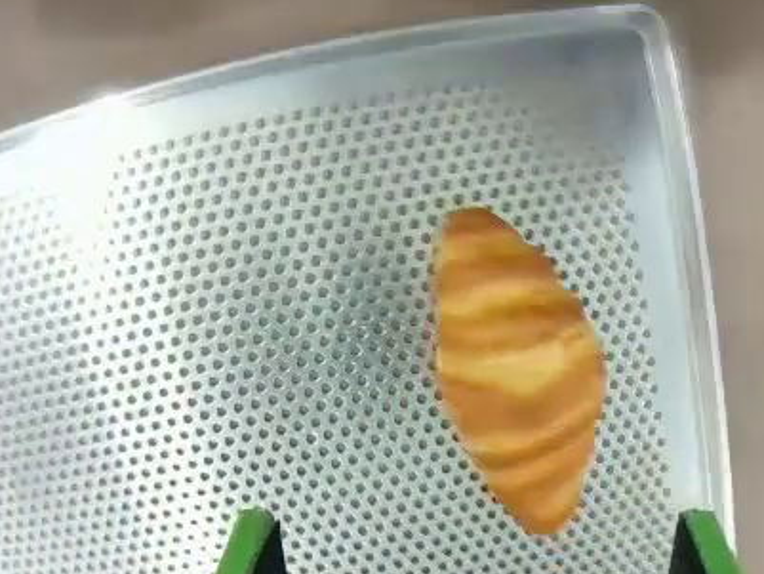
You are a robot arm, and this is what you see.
**Question:** How wide do my fingers need to spread to hold the golden croissant located at 519,365?
**Answer:** 6.8 centimeters

**Question:** How long is the golden croissant located at 519,365 please?
**Answer:** 12.5 centimeters

**Question:** The perforated metal tray located at 149,283 to the golden croissant located at 519,365, how far?
**Answer:** 16.5 centimeters

**Question:** Let me know the depth of the golden croissant located at 519,365.
**Answer:** 26.0 centimeters

